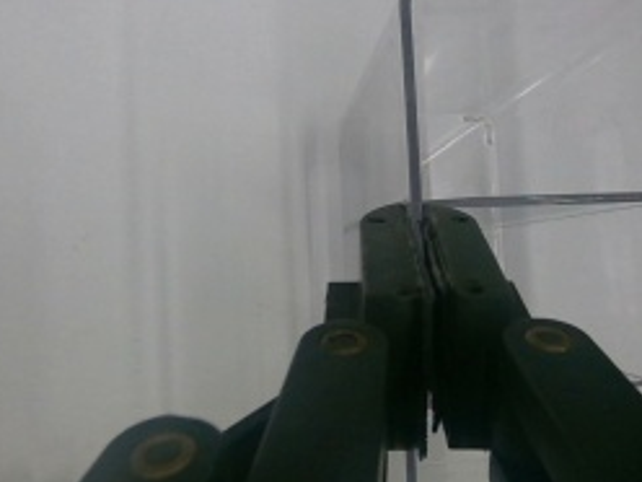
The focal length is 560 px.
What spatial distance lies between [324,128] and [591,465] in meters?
0.18

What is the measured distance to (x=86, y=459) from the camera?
0.617 feet

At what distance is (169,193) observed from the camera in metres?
0.20

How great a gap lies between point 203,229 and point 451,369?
13.9cm

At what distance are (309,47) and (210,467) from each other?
19.0cm

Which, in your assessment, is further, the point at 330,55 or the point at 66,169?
the point at 330,55

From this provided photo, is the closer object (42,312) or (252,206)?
(42,312)

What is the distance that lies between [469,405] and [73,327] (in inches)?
5.84

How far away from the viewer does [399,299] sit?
0.08 meters

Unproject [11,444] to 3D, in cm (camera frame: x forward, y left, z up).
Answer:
(18.1, 9.5, -6.2)

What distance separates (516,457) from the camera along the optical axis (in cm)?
7.0

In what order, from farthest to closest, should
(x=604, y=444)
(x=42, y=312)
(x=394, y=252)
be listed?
(x=42, y=312), (x=394, y=252), (x=604, y=444)

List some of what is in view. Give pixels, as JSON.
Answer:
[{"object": "clear box", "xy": [539, 104]}]

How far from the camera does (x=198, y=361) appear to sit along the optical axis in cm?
20.0

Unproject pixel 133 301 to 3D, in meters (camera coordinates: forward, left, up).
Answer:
(0.195, 0.063, -0.020)

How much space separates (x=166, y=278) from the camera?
19.8 centimetres

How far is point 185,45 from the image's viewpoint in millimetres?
204

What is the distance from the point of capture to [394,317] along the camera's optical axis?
3.23 inches
